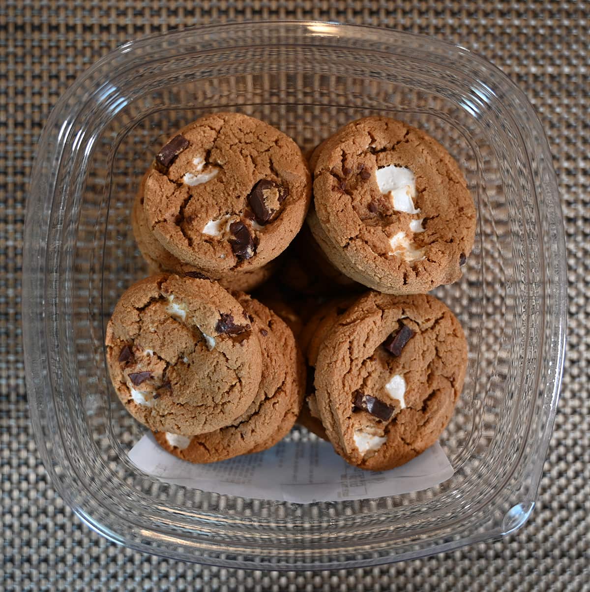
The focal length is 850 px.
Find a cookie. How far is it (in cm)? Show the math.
Position in the image: (389, 377)
Edge pixels: (357, 466), (419, 295)
Span in the image = √((419 − 357)² + (466 − 295)²) = 182 px
Real span ≈ 6.1 cm
Distance = focal length × real span ÷ span in the image = 850 × 6.1 ÷ 182 = 28.5 cm
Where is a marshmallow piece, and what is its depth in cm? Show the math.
Position in the image: (398, 187)
Edge pixels: (385, 166), (415, 213)
Span in the image = √((415 − 385)² + (213 − 166)²) = 56 px
Real span ≈ 1.8 cm
Distance = focal length × real span ÷ span in the image = 850 × 1.8 ÷ 56 = 27.3 cm
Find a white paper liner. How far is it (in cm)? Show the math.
Position in the image: (292, 473)
Edge pixels: (129, 457), (451, 476)
Span in the image = √((451 − 129)² + (476 − 457)²) = 323 px
Real span ≈ 11.2 cm
Distance = focal length × real span ÷ span in the image = 850 × 11.2 ÷ 323 = 29.5 cm
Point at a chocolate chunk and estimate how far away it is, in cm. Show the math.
Position in the image: (266, 199)
Edge pixels: (256, 220), (275, 182)
Span in the image = √((275 − 256)² + (220 − 182)²) = 42 px
Real span ≈ 1.3 cm
Distance = focal length × real span ÷ span in the image = 850 × 1.3 ÷ 42 = 26.3 cm
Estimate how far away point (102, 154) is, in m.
0.302
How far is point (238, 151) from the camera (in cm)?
27.7
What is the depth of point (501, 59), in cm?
33.4
